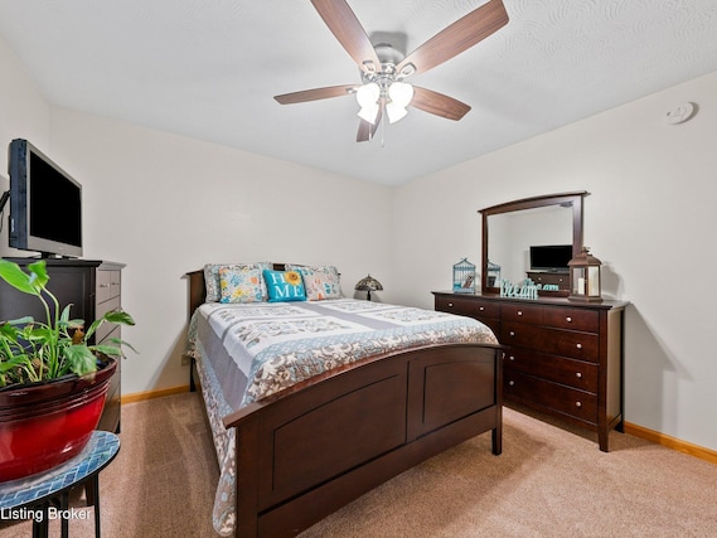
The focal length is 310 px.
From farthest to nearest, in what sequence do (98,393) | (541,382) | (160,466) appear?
(541,382), (160,466), (98,393)

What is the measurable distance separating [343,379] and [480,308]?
6.23 ft

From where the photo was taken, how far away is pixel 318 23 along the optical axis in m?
1.56

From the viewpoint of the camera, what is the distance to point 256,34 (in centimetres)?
164

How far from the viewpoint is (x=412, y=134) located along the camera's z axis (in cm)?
283

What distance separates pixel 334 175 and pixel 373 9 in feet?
8.20

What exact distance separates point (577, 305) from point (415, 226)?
2.29 meters

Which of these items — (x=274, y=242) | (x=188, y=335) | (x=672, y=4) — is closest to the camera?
(x=672, y=4)

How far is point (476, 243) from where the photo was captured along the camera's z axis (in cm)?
340

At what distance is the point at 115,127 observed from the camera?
8.56ft

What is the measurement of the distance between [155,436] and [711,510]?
3.19 metres

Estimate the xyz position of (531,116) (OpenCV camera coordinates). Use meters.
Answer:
(1.39, -1.23, 2.52)

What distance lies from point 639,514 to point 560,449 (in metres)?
0.55

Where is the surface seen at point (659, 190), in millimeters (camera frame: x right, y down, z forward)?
(2105, -546, 2206)

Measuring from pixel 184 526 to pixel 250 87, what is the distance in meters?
2.51

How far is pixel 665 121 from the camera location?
215 cm

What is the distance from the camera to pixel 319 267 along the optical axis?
11.8 feet

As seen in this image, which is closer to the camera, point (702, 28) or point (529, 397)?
point (702, 28)

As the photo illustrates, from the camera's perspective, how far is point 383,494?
161 centimetres

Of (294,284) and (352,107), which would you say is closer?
(352,107)

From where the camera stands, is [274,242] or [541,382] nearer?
[541,382]

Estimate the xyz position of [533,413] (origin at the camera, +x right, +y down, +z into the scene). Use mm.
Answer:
(1439, 1194, 2575)

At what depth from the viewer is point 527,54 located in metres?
1.79
